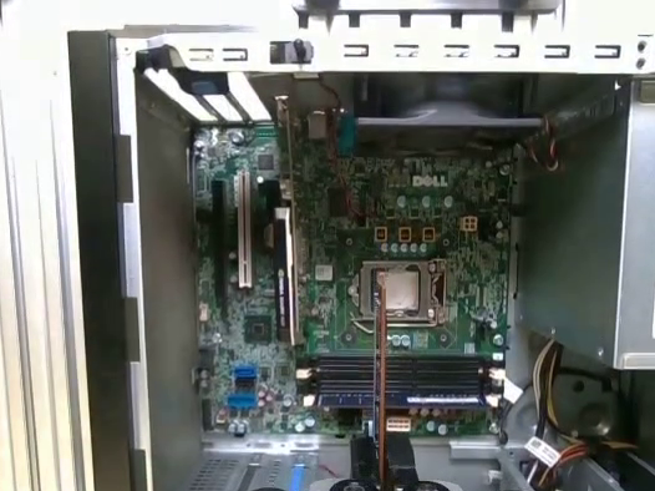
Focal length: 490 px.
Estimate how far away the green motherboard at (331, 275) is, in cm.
38.3
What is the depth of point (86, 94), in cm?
22.2
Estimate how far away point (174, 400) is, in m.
0.348
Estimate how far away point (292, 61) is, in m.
0.218
